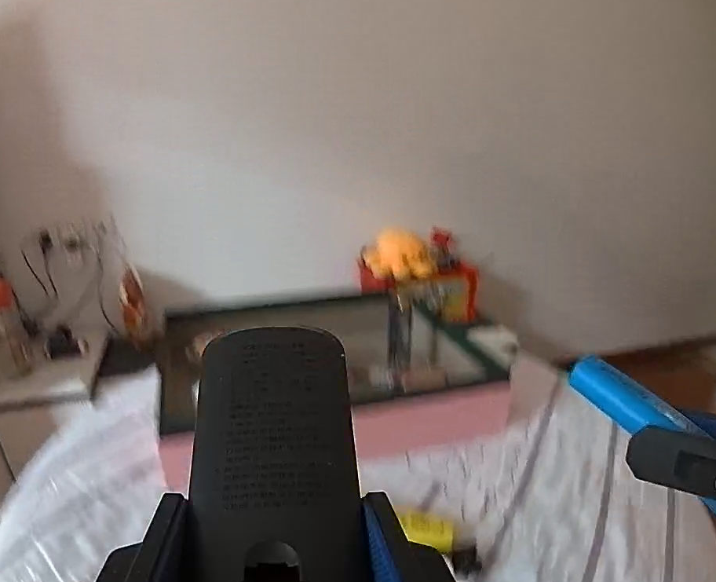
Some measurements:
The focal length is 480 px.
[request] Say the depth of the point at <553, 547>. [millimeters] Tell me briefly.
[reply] The point at <553, 547> lies at roughly 263 mm from the camera.
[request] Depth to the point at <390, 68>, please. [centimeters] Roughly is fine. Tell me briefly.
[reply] The point at <390, 68> is at a depth of 144 cm.
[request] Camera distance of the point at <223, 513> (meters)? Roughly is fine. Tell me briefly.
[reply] The point at <223, 513> appears at a camera distance of 0.10 m.
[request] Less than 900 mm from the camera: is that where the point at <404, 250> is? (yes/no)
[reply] no
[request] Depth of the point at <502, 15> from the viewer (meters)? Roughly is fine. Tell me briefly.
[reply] From where the picture was taken, the point at <502, 15> is about 1.51 m away.
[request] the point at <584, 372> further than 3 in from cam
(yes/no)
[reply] yes
